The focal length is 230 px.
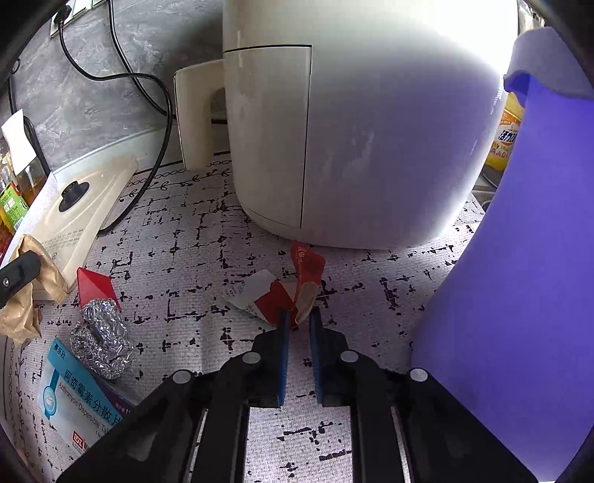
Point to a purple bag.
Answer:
(520,279)

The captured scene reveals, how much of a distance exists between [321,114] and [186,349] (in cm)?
14.8

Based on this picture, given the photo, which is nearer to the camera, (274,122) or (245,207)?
(274,122)

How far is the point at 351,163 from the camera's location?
0.358 feet

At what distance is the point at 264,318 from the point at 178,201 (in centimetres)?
15.9

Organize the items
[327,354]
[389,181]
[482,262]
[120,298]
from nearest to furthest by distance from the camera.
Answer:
[482,262]
[327,354]
[389,181]
[120,298]

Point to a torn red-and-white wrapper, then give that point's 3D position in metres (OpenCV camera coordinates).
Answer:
[282,294], at (-0.009, 0.024, 0.138)

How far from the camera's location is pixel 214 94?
0.15 meters

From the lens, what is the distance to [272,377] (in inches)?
2.82

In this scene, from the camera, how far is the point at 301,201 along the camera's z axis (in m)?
0.13

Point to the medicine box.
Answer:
(78, 394)

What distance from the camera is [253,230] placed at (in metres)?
0.18

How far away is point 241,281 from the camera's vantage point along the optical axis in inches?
5.99

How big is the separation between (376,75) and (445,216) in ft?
0.38

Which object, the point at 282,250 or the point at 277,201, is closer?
the point at 277,201

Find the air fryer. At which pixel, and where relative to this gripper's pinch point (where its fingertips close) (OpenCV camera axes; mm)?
[353, 130], offset (26, -95, -35)

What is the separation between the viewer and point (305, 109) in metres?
0.09

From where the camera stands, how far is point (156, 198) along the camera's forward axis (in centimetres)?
21.5

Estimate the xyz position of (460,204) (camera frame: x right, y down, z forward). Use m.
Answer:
(0.127, -0.039, 0.140)

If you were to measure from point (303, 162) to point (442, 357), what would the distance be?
117mm

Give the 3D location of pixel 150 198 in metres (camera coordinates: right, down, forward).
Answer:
(-0.166, -0.063, 0.215)
